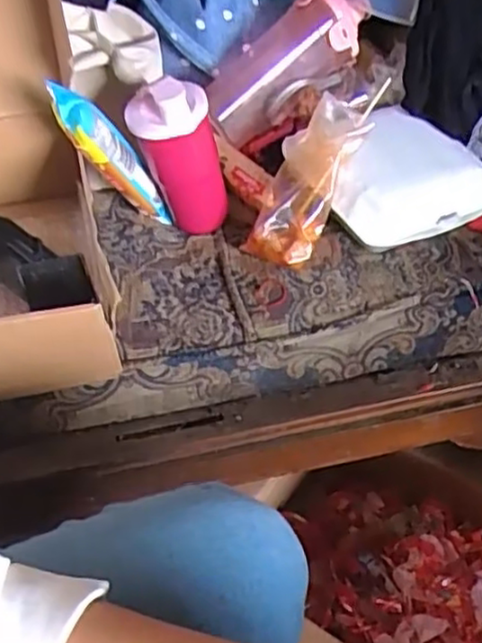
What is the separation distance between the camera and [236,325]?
25.12 inches

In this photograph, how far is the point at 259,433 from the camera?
2.033 feet

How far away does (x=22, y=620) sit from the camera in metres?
0.301

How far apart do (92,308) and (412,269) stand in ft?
1.094

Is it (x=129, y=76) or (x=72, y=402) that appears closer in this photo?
(x=72, y=402)

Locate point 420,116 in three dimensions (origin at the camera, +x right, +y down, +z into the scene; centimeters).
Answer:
(20.0, -22.5, 76.7)

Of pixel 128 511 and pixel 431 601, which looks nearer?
pixel 128 511

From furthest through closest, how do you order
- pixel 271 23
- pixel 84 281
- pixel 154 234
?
pixel 271 23 > pixel 154 234 > pixel 84 281

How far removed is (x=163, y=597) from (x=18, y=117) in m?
0.492

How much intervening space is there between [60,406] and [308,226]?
285 mm

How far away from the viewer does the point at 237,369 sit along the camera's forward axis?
62.7cm

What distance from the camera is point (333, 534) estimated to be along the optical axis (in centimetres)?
78.8

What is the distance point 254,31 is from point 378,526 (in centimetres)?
60.4

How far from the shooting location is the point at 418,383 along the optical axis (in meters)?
0.646

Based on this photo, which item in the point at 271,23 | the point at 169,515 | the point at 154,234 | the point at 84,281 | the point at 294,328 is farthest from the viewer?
the point at 271,23

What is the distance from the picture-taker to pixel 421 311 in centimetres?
64.8

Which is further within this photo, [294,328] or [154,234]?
[154,234]

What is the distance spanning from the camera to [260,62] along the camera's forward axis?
810mm

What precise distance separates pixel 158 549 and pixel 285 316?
12.51 inches

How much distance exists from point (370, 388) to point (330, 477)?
0.250 metres

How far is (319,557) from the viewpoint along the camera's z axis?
0.778 metres

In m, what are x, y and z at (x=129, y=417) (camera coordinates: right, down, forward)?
(-0.100, 0.089, 0.626)

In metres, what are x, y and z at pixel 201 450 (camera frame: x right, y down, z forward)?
(-0.035, 0.118, 0.616)
